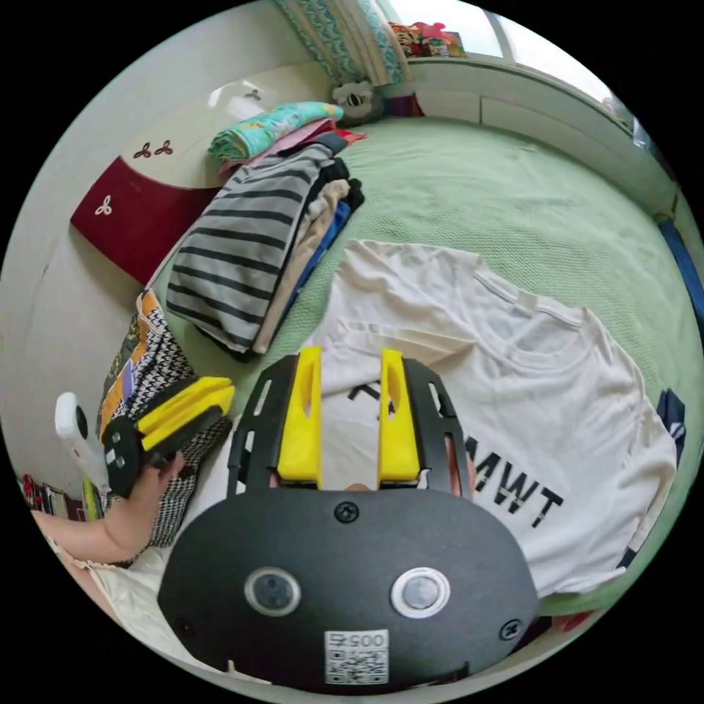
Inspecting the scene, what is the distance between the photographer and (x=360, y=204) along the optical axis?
0.349 metres

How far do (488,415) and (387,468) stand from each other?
7.15 inches

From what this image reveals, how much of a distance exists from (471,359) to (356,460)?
172 mm

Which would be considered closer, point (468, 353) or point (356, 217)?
point (468, 353)

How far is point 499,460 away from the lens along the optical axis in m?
0.163

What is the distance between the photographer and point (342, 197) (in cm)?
29.2

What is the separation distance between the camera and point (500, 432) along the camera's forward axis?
0.174m

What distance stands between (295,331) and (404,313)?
0.163 meters

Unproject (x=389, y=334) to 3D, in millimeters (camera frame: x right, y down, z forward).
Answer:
(44, -28, 249)

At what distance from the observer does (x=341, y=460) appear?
21.6 cm

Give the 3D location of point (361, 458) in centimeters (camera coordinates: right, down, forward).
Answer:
(0.8, 11.2, 21.0)

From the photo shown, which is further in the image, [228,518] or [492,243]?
[492,243]

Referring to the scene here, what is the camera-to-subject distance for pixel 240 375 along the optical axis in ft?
1.042

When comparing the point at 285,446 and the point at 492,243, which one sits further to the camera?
the point at 492,243

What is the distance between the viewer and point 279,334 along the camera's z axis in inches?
12.27

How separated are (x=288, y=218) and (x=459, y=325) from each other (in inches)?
10.19

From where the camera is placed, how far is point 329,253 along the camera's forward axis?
32.6 centimetres

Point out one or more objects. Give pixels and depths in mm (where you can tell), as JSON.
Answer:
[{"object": "houndstooth fabric", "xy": [154, 367]}, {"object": "white t-shirt", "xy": [579, 396]}, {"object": "green bed cover", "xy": [469, 191], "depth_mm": 300}]
